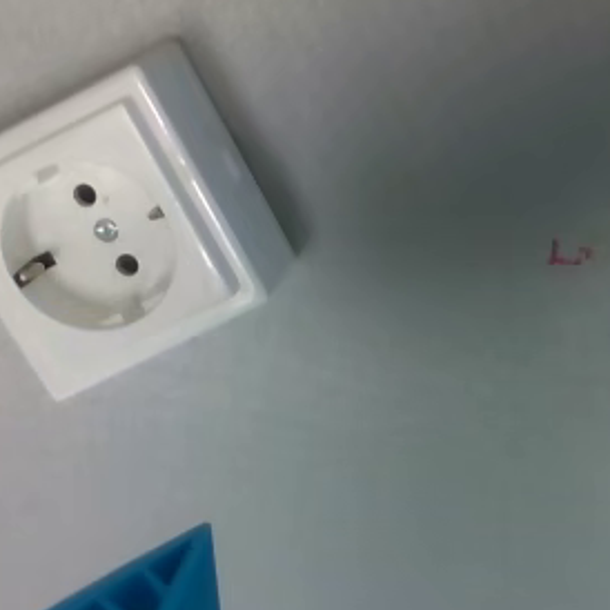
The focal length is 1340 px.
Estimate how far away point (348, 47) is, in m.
0.346
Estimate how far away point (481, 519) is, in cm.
39.8
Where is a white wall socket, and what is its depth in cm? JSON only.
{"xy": [112, 225], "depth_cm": 32.7}
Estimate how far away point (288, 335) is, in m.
0.375
